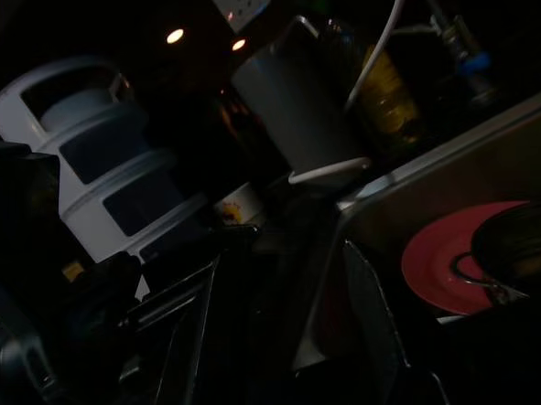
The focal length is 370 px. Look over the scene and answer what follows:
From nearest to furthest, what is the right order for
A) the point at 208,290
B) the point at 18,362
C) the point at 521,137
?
the point at 208,290
the point at 18,362
the point at 521,137

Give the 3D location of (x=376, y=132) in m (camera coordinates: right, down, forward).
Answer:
(0.167, -0.111, 0.583)

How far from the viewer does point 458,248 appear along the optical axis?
43.6cm

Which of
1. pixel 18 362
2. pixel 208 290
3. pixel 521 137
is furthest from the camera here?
pixel 521 137

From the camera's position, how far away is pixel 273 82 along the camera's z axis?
0.526 metres

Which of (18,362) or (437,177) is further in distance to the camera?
(437,177)

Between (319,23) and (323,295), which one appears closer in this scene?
(323,295)

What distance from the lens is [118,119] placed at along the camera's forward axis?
1.969ft

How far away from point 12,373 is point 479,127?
20.86 inches

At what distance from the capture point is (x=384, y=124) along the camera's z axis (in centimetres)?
57.1

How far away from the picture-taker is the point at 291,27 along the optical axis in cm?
46.4

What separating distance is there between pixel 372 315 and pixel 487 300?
325mm

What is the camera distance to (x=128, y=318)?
161mm

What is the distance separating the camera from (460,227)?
460 millimetres

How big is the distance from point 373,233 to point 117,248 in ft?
1.259

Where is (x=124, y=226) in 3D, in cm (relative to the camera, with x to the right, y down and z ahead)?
(-22.5, 3.7, 56.5)

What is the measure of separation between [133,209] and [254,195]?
0.690ft

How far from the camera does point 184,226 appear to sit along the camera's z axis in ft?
1.972

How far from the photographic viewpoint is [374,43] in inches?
20.90

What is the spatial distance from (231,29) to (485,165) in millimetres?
460

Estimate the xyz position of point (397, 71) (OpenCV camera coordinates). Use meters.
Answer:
(0.186, -0.192, 0.540)

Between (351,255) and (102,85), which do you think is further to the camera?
(102,85)

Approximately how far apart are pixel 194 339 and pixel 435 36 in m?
0.592
